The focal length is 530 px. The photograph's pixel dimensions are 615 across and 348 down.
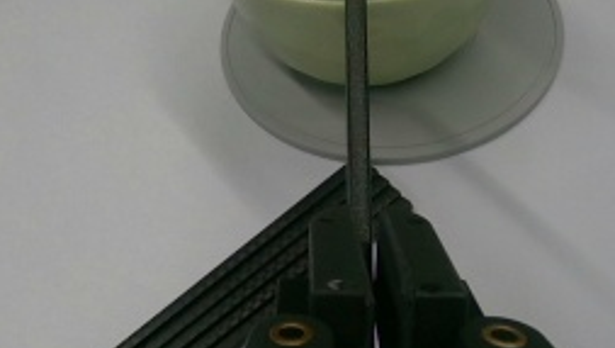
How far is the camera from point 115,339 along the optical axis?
0.612ft

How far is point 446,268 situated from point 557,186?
14.7 cm

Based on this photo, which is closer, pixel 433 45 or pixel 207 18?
pixel 433 45

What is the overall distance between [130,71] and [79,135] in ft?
0.14

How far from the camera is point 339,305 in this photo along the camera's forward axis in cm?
7.4

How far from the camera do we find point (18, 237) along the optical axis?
216 millimetres

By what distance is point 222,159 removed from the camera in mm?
227

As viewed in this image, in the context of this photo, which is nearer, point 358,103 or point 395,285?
point 395,285

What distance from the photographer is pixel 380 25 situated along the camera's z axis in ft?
0.58

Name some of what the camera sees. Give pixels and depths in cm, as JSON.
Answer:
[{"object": "bowl", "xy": [283, 8], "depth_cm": 17.7}]

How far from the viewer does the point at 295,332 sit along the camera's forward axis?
2.80 inches

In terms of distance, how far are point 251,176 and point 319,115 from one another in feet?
0.13

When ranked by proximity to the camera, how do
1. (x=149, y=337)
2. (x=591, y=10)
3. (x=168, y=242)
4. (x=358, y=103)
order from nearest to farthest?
(x=358, y=103), (x=149, y=337), (x=168, y=242), (x=591, y=10)

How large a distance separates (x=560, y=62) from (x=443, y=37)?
7.3 cm

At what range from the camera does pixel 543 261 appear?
0.19 meters

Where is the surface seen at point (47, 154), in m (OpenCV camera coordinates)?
(-0.117, -0.009, 0.239)

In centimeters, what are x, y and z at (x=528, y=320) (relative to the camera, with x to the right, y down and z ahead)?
(7.5, 5.0, 17.6)

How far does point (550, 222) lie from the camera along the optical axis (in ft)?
0.64
